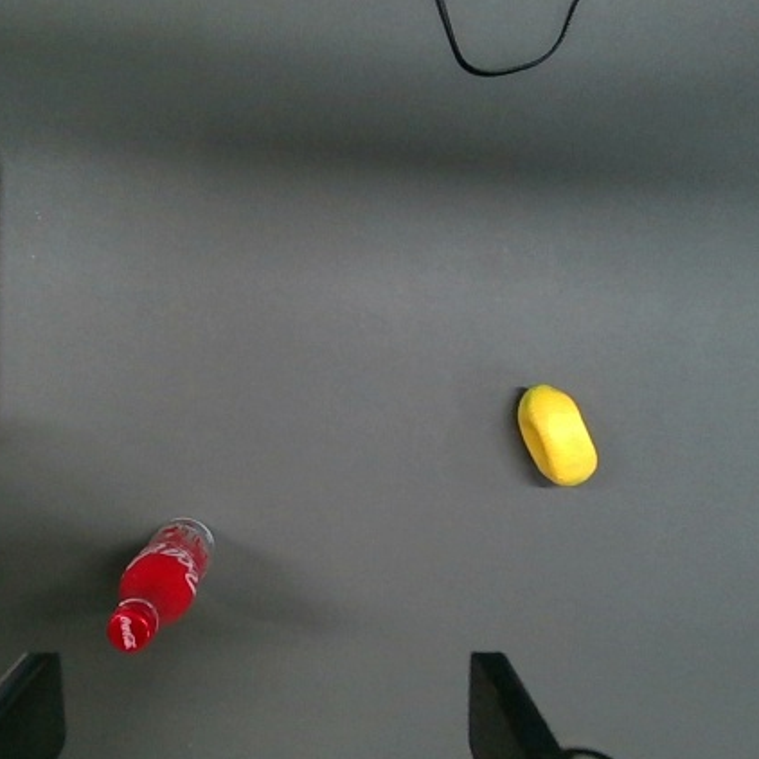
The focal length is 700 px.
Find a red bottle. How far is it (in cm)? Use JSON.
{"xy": [162, 576], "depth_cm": 47.2}
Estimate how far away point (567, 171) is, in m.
0.57
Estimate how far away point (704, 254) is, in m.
0.58
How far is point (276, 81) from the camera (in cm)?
56.3
